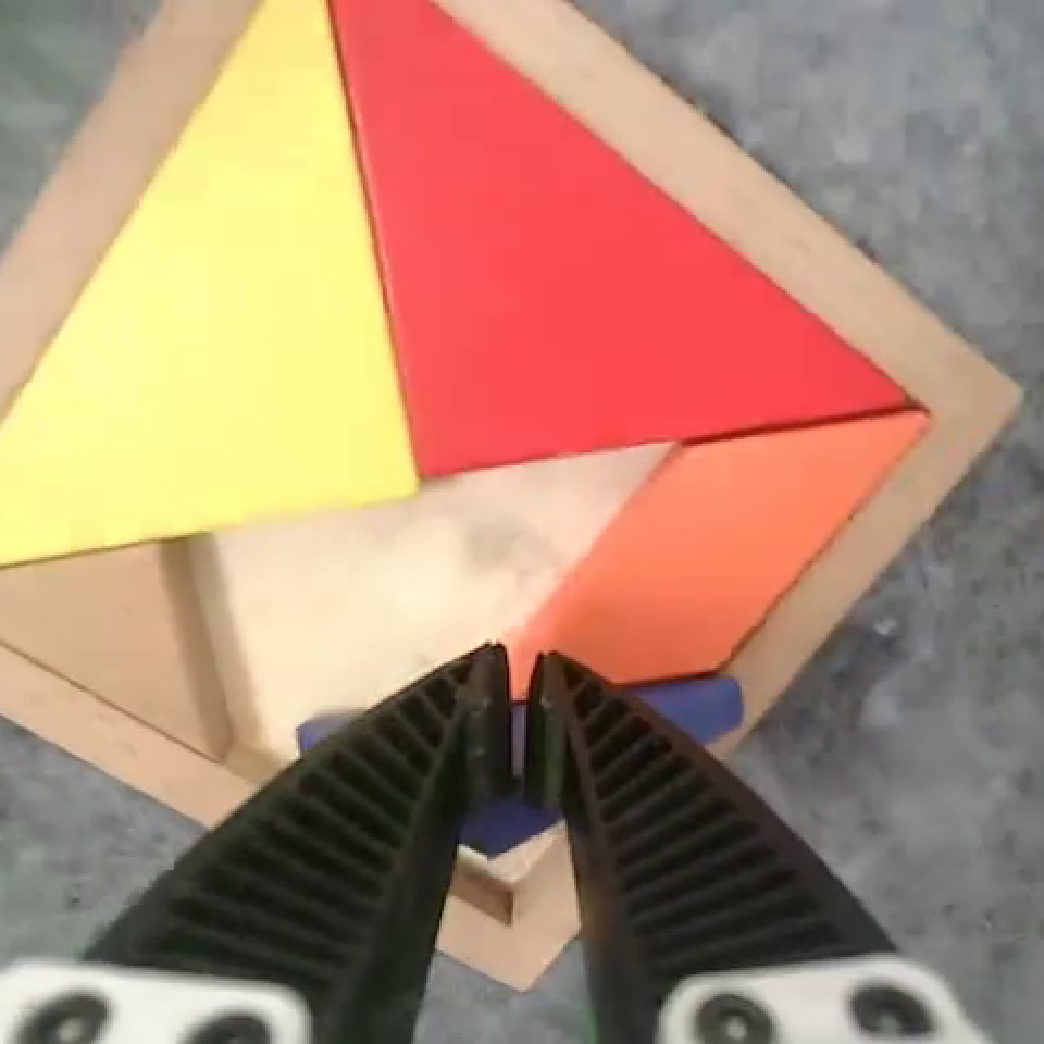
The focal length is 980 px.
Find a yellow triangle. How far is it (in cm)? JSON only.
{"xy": [212, 370], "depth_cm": 12.7}
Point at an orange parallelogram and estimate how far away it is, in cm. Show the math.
Position in the image: (710, 547)
Edge pixels: (642, 486), (774, 603)
Apparent size = √((774 − 642)² + (603 − 486)²) = 176 px
Actual size ≈ 2.7 cm
Distance = focal length × actual size / apparent size = 980 × 2.7 / 176 = 15.0 cm
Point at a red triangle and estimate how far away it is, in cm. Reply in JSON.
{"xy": [579, 262], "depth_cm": 12.8}
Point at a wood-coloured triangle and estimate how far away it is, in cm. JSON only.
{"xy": [90, 620], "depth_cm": 13.5}
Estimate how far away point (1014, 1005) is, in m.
0.179
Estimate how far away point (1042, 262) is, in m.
0.143
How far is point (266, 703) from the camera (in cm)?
14.8
